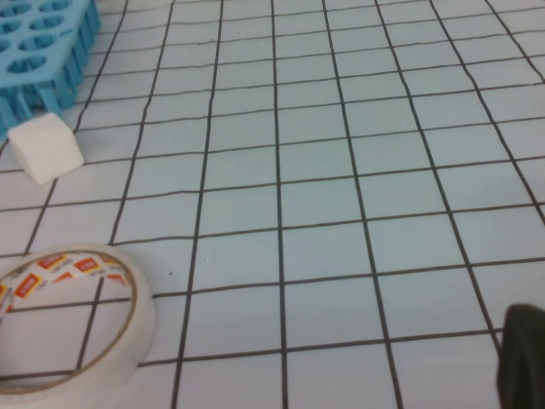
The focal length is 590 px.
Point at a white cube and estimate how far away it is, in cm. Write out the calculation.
Position in the image: (44, 145)
Opposite edges: (33, 120), (59, 177)
Size in pixels = sqrt((59 - 33)**2 + (177 - 120)**2) = 63 px
Actual size ~ 3.5 cm
Distance from the camera = focal length * actual size / size in pixels = 590 * 3.5 / 63 = 32.8 cm
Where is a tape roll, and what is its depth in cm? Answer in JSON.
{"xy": [93, 382], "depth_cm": 23.9}
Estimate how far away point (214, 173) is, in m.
0.338
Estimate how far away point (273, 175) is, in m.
0.334
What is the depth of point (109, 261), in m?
0.280
